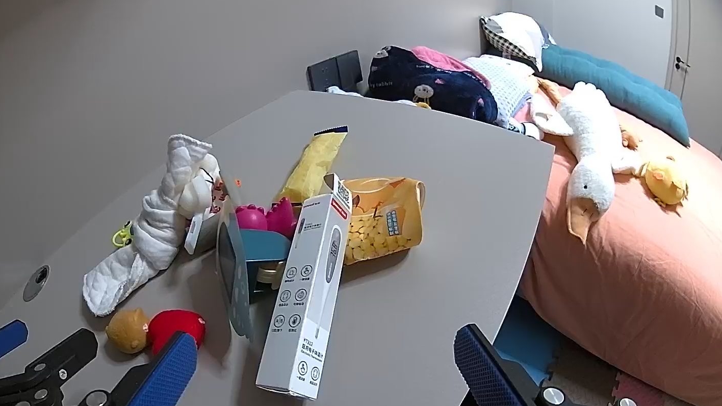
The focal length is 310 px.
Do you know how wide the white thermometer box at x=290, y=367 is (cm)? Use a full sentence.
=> Edge to edge, the white thermometer box at x=290, y=367 spans 3.6 centimeters.
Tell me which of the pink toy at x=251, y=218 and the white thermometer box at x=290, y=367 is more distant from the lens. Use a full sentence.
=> For the pink toy at x=251, y=218 versus the white thermometer box at x=290, y=367, the deeper object is the pink toy.
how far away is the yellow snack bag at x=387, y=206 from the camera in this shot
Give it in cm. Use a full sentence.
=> Relative to the camera, the yellow snack bag at x=387, y=206 sits at a depth of 23.0 centimeters.
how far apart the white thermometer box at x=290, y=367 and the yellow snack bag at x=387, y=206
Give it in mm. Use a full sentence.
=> The segment joining the white thermometer box at x=290, y=367 and the yellow snack bag at x=387, y=206 has a length of 135 millimeters.
